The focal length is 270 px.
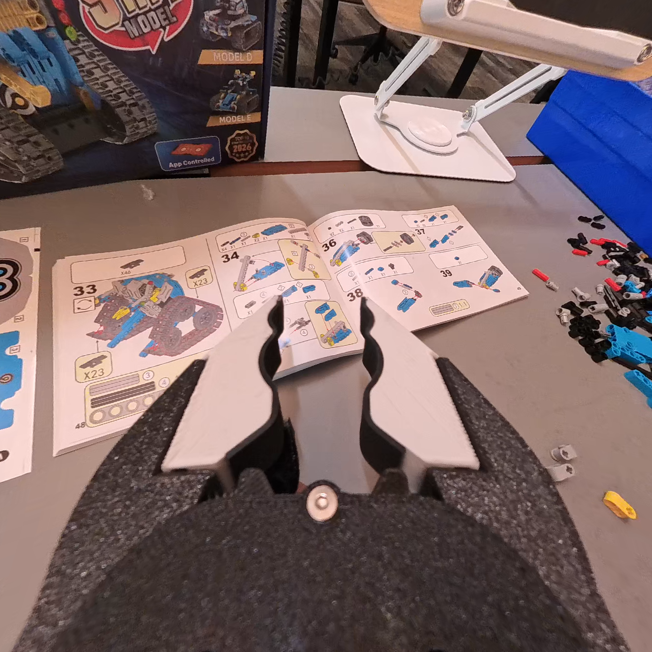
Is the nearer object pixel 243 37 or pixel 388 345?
pixel 388 345

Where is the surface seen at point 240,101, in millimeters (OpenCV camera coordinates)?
(-70, -184, 224)

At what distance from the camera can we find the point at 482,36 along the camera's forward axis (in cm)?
21.2

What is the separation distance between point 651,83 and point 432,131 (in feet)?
0.93

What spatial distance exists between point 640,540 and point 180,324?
330mm

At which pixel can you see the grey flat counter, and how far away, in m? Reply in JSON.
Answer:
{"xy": [506, 380], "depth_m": 0.215}

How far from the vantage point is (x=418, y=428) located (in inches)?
2.76

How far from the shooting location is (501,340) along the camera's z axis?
0.23m

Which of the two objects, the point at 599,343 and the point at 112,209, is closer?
the point at 112,209

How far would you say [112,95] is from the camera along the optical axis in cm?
18.2

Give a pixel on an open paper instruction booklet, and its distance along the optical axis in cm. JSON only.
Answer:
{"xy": [246, 293], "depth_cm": 19.1}

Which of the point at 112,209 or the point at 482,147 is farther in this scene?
the point at 482,147

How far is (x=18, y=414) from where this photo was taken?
0.14m

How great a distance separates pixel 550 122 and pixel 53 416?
644mm

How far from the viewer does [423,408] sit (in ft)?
0.25

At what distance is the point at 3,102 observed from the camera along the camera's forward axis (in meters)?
0.16

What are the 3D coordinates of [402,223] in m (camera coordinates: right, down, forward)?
(0.075, -0.101, 0.270)

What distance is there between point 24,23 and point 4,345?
0.560ft

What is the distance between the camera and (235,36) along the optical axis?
0.19 metres
